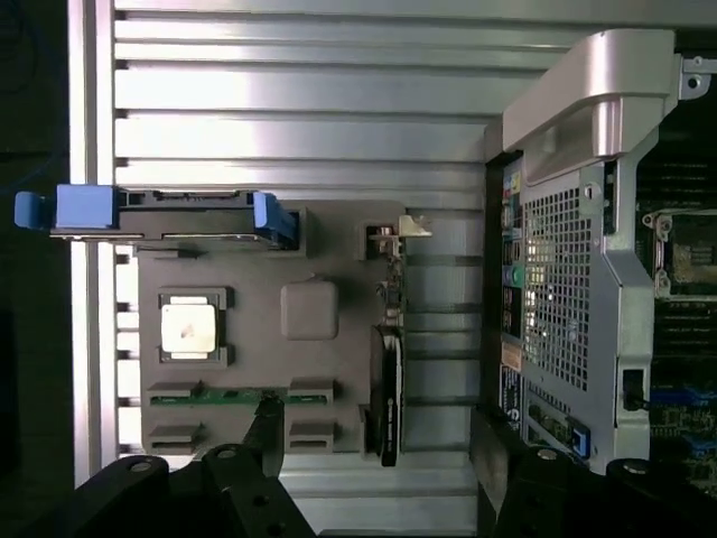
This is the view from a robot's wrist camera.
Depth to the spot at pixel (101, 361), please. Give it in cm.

36 cm.

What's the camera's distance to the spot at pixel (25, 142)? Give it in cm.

121 cm.

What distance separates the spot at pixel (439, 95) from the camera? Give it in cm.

37 cm.

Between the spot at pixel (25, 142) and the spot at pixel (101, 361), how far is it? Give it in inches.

47 in.

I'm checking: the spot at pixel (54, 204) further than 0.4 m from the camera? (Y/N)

N.

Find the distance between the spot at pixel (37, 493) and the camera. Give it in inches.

50 in.

